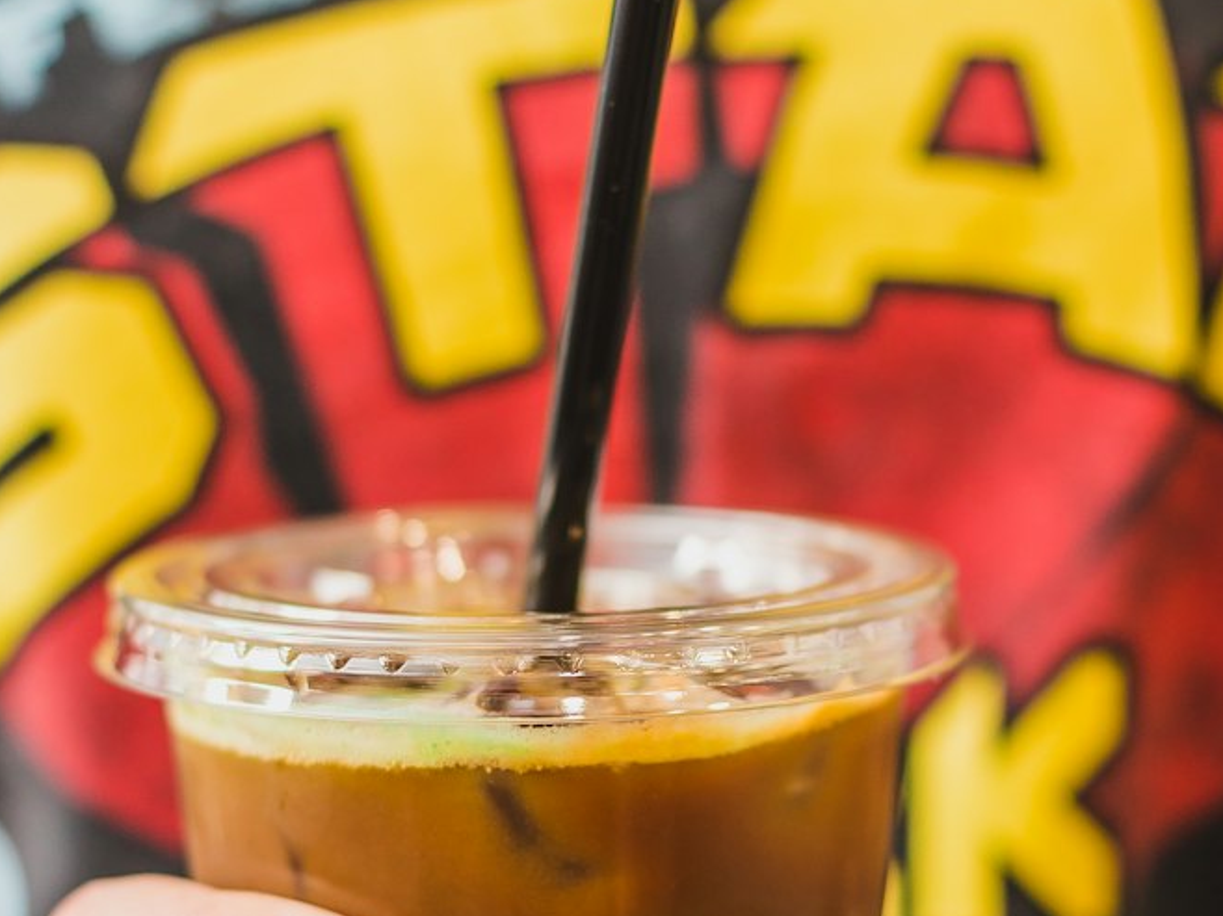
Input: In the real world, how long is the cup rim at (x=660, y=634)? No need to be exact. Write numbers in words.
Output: ten centimetres
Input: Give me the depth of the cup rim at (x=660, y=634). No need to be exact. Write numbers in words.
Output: thirty-two centimetres
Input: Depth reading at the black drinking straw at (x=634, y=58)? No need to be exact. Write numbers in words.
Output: thirty-one centimetres
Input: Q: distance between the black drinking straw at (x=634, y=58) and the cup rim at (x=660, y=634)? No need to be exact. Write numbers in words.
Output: six centimetres
